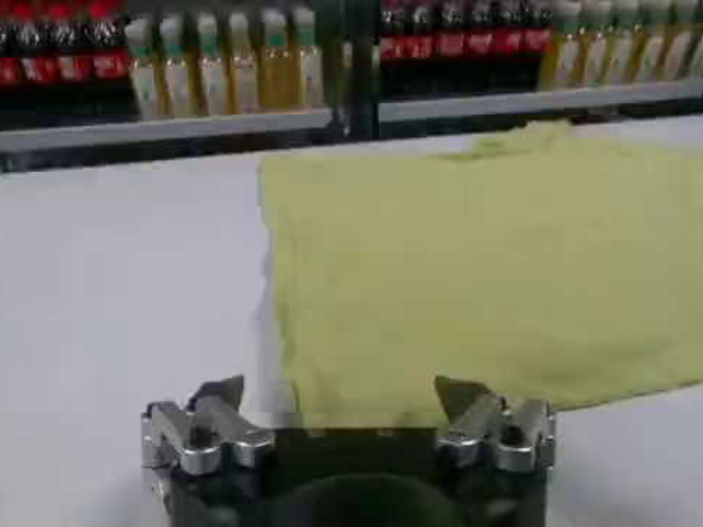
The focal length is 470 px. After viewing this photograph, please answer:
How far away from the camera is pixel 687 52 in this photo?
1.25 m

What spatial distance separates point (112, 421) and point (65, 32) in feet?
3.22

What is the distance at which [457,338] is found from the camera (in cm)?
28.6

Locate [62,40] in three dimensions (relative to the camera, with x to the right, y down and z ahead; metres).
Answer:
(-0.584, -0.450, 0.908)

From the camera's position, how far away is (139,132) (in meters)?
1.00

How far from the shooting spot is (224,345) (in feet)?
0.93

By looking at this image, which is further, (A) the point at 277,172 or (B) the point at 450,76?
(B) the point at 450,76

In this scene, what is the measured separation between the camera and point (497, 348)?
0.28 metres

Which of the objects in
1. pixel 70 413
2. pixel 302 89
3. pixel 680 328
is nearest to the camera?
pixel 70 413

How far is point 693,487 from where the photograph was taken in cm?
21.0

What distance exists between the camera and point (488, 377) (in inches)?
10.20

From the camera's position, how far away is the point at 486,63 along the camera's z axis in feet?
3.76

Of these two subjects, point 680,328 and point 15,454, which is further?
point 680,328

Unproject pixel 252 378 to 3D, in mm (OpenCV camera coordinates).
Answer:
(-55, 64, 258)

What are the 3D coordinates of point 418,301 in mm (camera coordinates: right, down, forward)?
(43, 25, 316)

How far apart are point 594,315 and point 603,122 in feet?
4.26

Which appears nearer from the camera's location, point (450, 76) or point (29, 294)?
point (29, 294)

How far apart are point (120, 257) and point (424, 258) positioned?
243 millimetres

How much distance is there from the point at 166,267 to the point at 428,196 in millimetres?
249

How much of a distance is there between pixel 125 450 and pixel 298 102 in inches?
38.52

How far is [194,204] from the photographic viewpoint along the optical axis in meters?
0.47

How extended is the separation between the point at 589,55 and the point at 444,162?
881 millimetres

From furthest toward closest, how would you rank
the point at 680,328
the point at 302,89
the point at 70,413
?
the point at 302,89
the point at 680,328
the point at 70,413
